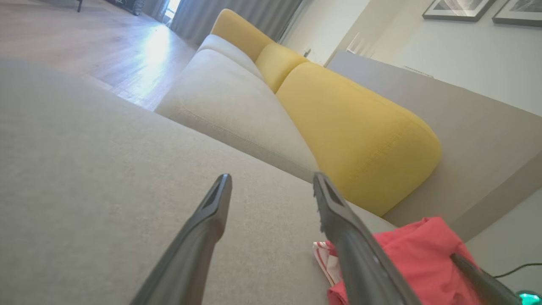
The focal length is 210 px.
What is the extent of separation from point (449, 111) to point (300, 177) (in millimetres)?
673

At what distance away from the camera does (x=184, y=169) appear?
0.893ft

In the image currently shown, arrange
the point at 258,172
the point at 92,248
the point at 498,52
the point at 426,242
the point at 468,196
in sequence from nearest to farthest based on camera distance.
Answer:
1. the point at 92,248
2. the point at 426,242
3. the point at 258,172
4. the point at 468,196
5. the point at 498,52

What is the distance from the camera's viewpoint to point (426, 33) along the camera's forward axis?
1358 mm

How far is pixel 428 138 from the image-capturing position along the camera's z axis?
0.670 metres

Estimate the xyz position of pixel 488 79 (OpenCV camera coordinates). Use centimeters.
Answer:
(106.1, -40.1, 95.1)

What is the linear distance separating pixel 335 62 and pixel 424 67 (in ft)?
2.139

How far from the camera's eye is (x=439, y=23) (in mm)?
1297

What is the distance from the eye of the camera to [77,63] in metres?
0.987

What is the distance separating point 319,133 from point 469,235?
71.0 centimetres

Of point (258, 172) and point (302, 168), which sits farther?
point (302, 168)

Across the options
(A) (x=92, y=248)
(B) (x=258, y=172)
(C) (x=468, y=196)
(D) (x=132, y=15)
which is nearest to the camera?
(A) (x=92, y=248)

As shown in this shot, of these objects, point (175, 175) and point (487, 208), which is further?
point (487, 208)

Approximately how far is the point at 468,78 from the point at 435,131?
0.523m

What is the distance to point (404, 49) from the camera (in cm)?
147.0

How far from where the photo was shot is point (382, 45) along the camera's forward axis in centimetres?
167.4

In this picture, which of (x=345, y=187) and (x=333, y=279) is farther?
(x=345, y=187)

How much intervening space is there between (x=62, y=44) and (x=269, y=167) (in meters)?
1.400

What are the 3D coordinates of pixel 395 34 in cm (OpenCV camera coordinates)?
(99.3, -101.7, 160.0)

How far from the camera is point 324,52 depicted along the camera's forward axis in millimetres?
1881

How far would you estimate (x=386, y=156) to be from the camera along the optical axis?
668mm

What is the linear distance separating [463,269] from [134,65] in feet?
5.862

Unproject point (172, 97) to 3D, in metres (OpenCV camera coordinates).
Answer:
(-0.269, -0.177, 0.561)
